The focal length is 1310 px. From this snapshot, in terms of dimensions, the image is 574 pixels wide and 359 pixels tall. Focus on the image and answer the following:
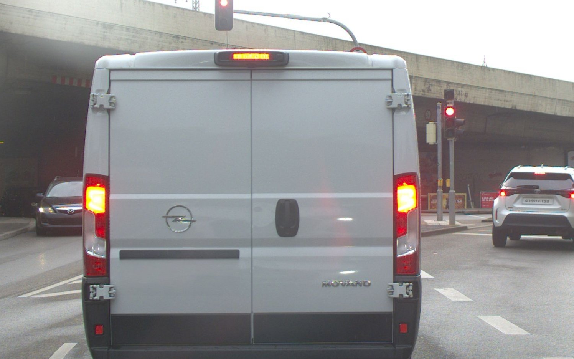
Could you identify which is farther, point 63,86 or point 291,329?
point 63,86

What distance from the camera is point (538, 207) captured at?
24394 mm

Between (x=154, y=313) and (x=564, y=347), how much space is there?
195 inches

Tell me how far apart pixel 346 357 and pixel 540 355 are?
141 inches

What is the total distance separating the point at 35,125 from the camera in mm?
63726

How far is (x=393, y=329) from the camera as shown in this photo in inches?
301

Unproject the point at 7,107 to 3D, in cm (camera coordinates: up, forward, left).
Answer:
(285, 5245, 1109)

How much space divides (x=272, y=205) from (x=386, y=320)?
939 mm

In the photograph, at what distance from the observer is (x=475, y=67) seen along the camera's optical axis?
57.6 meters

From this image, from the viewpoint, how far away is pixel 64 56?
43206 mm

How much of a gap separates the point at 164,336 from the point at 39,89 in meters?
38.6

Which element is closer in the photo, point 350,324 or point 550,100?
point 350,324

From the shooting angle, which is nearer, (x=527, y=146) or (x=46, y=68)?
(x=46, y=68)

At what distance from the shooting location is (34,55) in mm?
42261

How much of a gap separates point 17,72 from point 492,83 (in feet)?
80.3

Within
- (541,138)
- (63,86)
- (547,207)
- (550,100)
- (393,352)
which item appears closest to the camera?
(393,352)

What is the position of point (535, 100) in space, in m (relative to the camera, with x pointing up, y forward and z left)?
(3.71, 61.72, -11.70)

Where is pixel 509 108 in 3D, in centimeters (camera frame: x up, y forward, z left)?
(337, 6261, -1062)

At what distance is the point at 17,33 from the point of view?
39.9m

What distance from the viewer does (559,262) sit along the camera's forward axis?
20869 mm

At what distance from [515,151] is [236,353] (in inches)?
2620

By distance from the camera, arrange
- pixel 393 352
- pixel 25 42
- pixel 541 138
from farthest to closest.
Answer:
pixel 541 138
pixel 25 42
pixel 393 352

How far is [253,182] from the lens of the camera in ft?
25.5
